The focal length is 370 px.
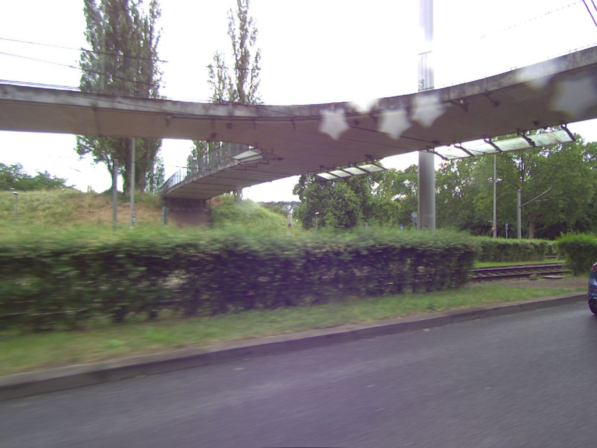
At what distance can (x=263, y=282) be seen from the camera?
7.01 m

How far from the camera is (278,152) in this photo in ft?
60.5

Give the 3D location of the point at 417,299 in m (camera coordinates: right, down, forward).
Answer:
(2.26, 1.37, 6.91)

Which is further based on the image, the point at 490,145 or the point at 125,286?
the point at 490,145

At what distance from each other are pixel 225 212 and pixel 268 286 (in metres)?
35.5

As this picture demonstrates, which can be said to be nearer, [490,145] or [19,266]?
[19,266]

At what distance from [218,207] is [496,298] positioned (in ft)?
123

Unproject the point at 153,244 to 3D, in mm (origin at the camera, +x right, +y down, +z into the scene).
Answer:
(-2266, 311, 5801)

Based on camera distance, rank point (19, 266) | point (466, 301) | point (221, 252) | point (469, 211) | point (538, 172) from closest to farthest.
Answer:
1. point (19, 266)
2. point (221, 252)
3. point (466, 301)
4. point (538, 172)
5. point (469, 211)

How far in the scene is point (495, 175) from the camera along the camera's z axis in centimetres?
4668

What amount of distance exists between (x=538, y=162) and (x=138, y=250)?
1878 inches

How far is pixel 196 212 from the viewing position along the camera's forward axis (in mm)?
41582

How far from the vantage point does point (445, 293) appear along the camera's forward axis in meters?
7.94

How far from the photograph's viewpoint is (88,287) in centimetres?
544

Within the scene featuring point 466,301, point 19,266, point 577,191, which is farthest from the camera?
point 577,191

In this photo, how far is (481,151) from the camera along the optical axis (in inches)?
550

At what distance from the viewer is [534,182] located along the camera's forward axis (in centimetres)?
4477

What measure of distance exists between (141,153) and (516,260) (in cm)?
3957

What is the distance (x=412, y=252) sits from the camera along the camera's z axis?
8.53 metres

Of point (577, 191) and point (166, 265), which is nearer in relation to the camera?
point (166, 265)

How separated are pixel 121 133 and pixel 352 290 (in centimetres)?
1056

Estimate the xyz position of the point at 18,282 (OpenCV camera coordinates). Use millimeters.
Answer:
(-4050, 815, 5400)

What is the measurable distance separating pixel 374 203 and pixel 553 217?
23.3m
